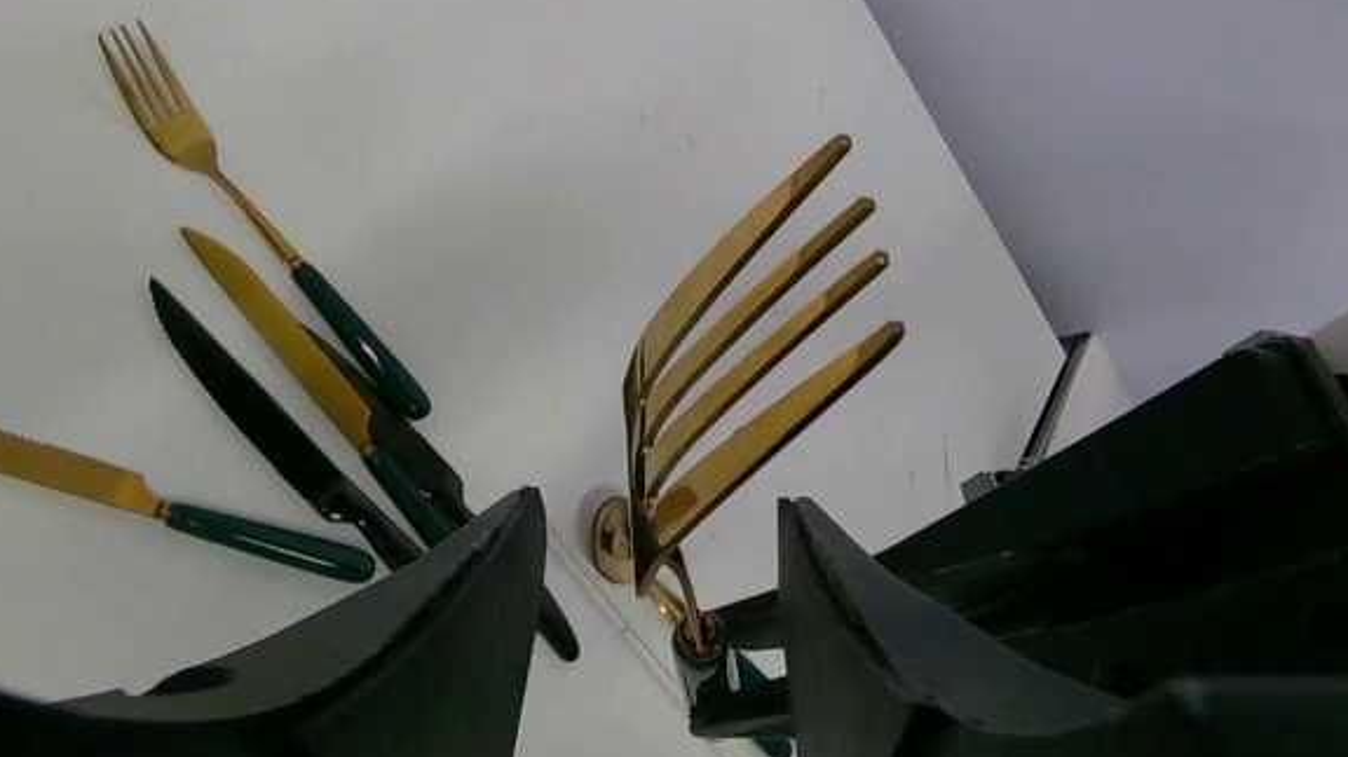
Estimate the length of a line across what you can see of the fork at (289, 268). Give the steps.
Actual size: about 19.2 cm
Edges: (107, 30), (400, 414)
Size in pixels = sqrt((400 - 107)^2 + (414 - 30)^2) = 483 px
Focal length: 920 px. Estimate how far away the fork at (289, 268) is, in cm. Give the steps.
Depth = focal length * actual size / size in pixels = 920 * 19.2 / 483 = 36.6 cm
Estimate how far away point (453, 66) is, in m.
0.465
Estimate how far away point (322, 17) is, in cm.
42.3
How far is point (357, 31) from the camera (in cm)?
43.4
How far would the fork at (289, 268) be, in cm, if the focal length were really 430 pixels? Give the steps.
Depth = focal length * actual size / size in pixels = 430 * 19.2 / 483 = 17.1 cm
